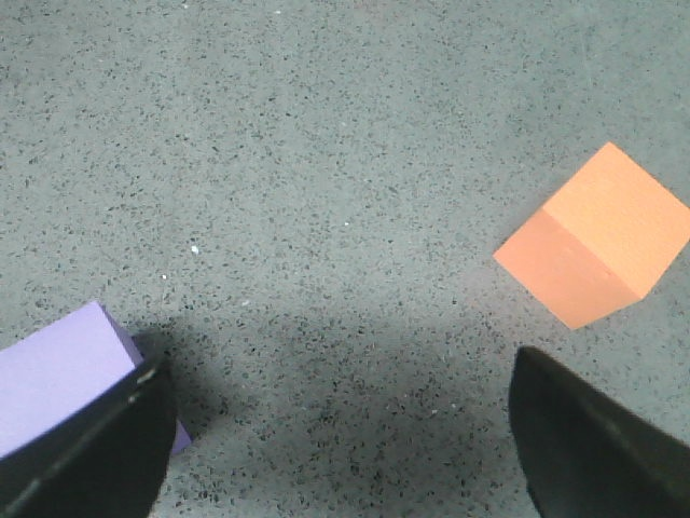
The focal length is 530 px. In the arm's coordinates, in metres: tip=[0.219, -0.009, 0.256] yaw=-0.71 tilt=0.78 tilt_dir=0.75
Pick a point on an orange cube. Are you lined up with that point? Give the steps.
Orange cube: pixel (598, 239)
Going straight down, the gripper lands at: (319, 441)
Gap right in the picture ≈ 0.126 m
Gap up in the picture ≈ 0.083 m
Picture right, in the arm's axes = (cos(yaw), sin(yaw)) = (cos(-0.71), sin(-0.71)) = (0.758, -0.652)
Picture up, in the arm's axes = (-sin(yaw), cos(yaw)) = (0.652, 0.758)
Move = gap right · picture right + gap up · picture up = 0.126 · (0.758, -0.652) + 0.083 · (0.652, 0.758) = (0.150, -0.019) m
Goal = tip + move = (0.219, -0.009) + (0.150, -0.019) = (0.369, -0.028) m
Length of the move = √(0.150² + (-0.019)²) = 0.151 m
Lined up (within 0.02 m)? 0.151 ≥ 0.02, so no
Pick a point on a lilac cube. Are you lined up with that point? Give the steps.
Lilac cube: pixel (59, 372)
Going straight down, the gripper lands at: (319, 441)
Gap right in the picture ≈ -0.097 m
Gap up in the picture ≈ 0.019 m
Picture right, in the arm's axes = (cos(yaw), sin(yaw)) = (cos(-0.71), sin(-0.71)) = (0.758, -0.652)
Picture up, in the arm's axes = (-sin(yaw), cos(yaw)) = (0.652, 0.758)
Move = gap right · picture right + gap up · picture up = -0.097 · (0.758, -0.652) + 0.019 · (0.652, 0.758) = (-0.061, 0.078) m
Goal = tip + move = (0.219, -0.009) + (-0.061, 0.078) = (0.158, 0.069) m
Length of the move = √((-0.061)² + 0.078²) = 0.099 m
Lined up (within 0.02 m)? 0.099 ≥ 0.02, so no
